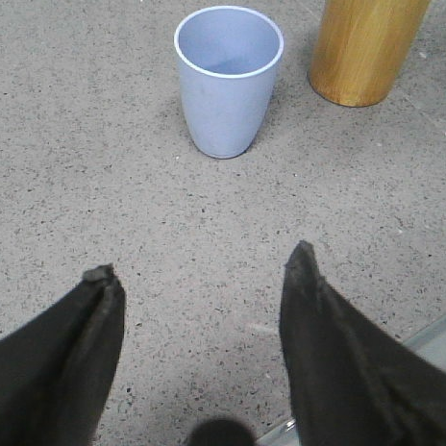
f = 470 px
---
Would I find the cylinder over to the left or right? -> Right
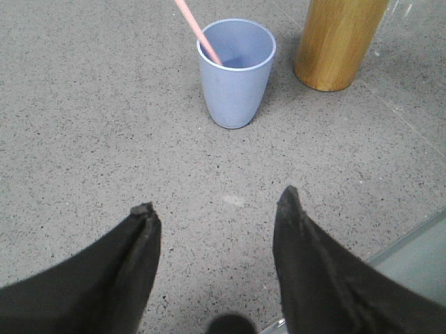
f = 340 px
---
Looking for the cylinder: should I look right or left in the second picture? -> Right
